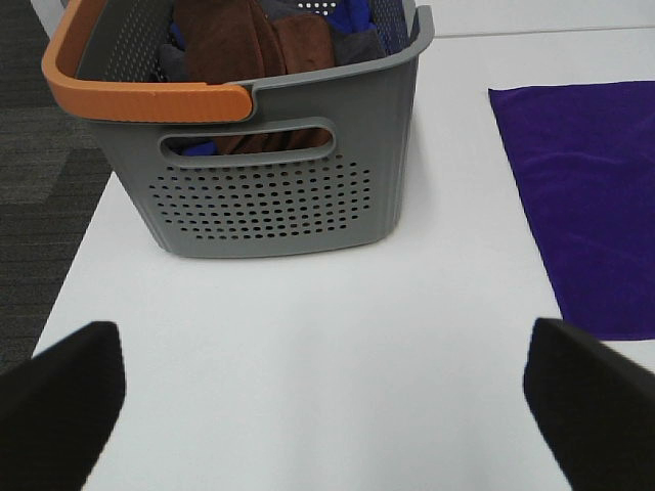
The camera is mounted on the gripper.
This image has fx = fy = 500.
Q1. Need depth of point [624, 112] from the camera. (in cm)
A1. 57.1 centimetres.

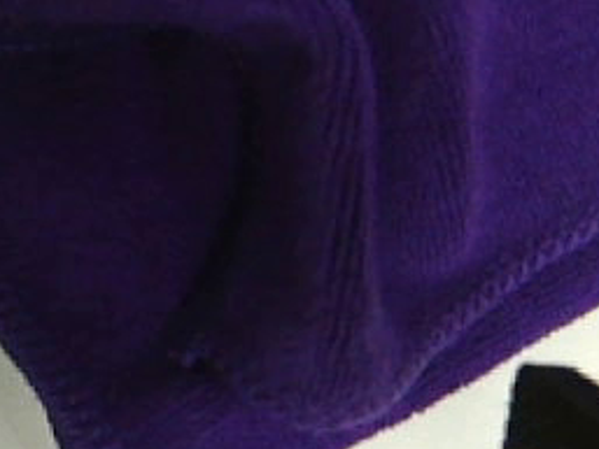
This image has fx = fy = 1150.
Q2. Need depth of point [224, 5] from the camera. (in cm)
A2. 16.9 centimetres.

